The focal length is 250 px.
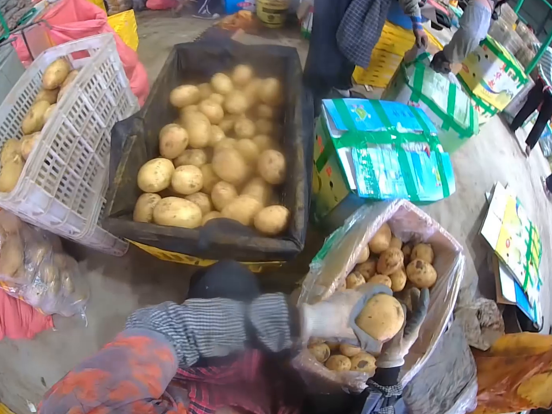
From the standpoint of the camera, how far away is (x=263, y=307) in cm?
31.0

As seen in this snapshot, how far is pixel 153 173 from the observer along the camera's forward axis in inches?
19.20

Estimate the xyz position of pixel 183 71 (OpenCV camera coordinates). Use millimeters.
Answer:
(-282, -433, 645)

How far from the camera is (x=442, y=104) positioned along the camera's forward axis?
784mm

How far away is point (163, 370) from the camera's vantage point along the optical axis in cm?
21.2

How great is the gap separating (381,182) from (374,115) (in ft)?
0.788

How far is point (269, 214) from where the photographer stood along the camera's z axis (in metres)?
0.453

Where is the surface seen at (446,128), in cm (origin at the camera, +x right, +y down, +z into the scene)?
(74.5, -32.7, 82.1)

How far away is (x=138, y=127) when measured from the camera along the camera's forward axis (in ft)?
1.541

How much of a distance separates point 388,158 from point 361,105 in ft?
0.675

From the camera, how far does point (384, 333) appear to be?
0.298 meters

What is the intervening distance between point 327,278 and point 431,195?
40.8 centimetres

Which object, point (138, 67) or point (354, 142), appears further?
point (138, 67)

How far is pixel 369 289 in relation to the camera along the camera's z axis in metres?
0.342

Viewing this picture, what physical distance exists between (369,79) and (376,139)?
768 mm

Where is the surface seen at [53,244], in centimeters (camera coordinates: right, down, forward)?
(-71.5, 13.0, 54.1)

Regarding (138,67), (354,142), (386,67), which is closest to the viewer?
(354,142)

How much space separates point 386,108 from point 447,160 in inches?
11.10

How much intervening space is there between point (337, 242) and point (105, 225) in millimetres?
517

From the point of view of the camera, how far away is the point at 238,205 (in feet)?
1.550

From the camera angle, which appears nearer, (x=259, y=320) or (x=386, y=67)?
(x=259, y=320)

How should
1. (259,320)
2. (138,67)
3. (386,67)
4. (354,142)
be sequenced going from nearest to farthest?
(259,320) → (354,142) → (138,67) → (386,67)
